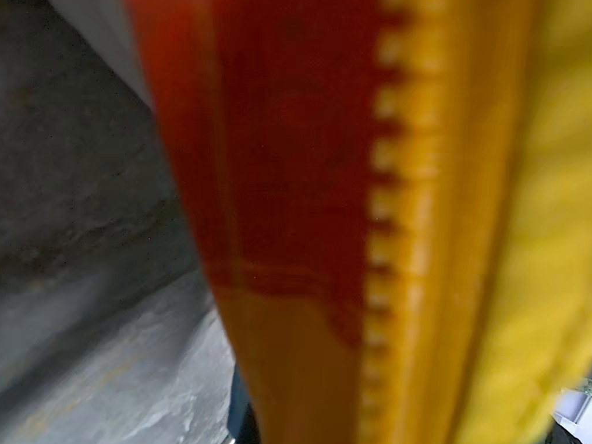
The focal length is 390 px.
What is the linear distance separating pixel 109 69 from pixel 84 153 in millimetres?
18

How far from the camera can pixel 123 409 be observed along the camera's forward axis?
118mm

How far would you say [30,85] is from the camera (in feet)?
0.236

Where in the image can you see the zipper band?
(393, 227)

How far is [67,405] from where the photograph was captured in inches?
4.00

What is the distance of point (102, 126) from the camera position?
0.281 feet

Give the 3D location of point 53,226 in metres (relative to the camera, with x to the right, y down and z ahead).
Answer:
(-0.054, 0.001, 0.084)

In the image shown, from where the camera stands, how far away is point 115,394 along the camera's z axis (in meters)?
0.113

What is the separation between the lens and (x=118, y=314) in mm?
105

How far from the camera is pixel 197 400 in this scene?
0.471 ft

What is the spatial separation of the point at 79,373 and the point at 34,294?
2.7 centimetres

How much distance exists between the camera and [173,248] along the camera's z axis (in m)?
0.113

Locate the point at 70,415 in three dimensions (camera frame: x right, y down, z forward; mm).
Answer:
(-60, 47, 104)

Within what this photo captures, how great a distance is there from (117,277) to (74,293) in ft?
0.036
